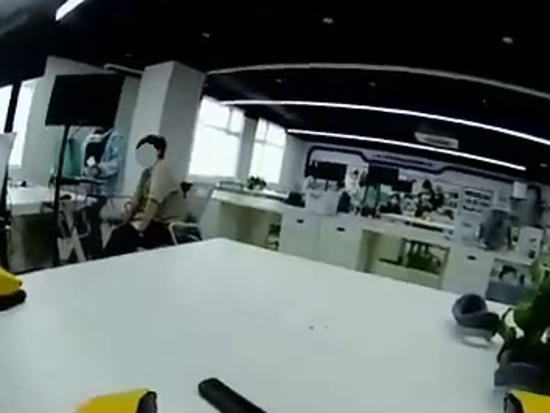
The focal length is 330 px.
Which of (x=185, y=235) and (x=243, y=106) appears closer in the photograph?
(x=185, y=235)

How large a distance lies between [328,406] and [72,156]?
211.3 cm

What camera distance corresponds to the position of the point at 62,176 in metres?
1.794

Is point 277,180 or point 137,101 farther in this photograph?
point 277,180

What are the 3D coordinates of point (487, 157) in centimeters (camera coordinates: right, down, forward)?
(310.3, -83.3, 411.3)

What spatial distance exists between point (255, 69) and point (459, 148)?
319.9 cm

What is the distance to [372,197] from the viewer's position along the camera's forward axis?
15.826 feet

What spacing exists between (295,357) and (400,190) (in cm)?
457.0

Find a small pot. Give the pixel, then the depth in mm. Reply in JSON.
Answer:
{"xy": [522, 378], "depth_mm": 358}

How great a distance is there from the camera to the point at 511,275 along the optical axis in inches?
87.71

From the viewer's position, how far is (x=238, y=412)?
1.162ft

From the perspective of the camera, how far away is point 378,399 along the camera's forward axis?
16.21 inches

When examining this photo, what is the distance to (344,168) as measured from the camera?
497.5cm

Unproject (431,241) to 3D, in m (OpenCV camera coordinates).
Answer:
(1.345, 0.284, 2.592)

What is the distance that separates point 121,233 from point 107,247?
0.169 meters

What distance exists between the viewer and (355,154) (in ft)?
16.447

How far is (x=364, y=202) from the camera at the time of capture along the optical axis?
4.875 m

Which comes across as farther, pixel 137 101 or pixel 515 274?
pixel 137 101
